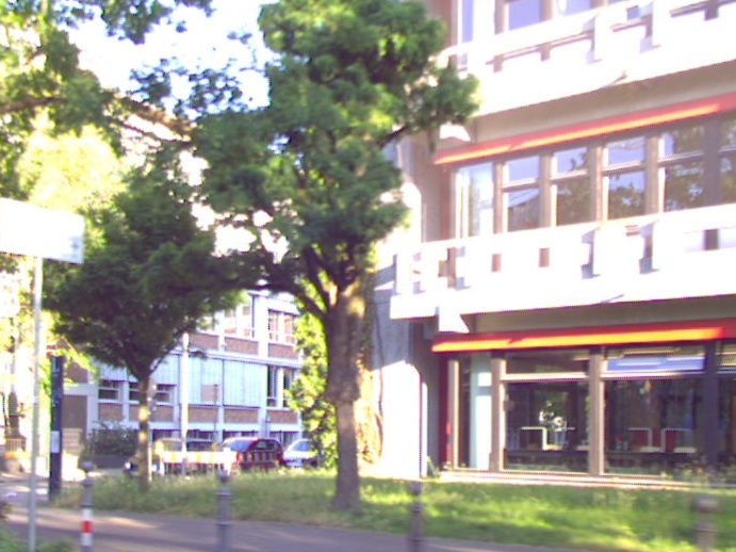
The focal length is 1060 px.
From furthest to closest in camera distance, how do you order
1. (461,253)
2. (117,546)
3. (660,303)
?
1. (461,253)
2. (660,303)
3. (117,546)

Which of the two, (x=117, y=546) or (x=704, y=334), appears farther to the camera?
(x=704, y=334)

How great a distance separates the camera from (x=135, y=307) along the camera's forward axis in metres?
17.5

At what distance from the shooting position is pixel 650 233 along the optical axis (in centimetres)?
2094

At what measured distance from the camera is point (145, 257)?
18.4 metres

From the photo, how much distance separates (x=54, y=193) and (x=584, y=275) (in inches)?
419

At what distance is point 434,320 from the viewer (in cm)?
2563

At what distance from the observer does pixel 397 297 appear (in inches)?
964

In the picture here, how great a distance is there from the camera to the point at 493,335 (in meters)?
23.7

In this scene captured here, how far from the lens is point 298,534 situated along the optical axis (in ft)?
43.1

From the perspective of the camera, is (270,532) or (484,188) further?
(484,188)

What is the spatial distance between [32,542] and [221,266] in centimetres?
482

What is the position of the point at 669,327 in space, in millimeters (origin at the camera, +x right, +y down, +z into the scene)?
(5870, 1019, 21262)

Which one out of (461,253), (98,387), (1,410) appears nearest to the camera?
(461,253)

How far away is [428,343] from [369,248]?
498 inches

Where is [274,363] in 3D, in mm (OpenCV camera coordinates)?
(-5682, 5139, 63566)

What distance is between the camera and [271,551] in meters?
11.4

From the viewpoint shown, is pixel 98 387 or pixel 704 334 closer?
pixel 704 334

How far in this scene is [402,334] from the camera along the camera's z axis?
25.6 metres

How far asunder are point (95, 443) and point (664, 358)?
2365 cm

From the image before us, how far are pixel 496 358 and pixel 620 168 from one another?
4735mm

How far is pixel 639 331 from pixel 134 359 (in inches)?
395

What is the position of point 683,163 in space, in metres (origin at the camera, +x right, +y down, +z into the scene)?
(6.18, -2.10, 21.83)
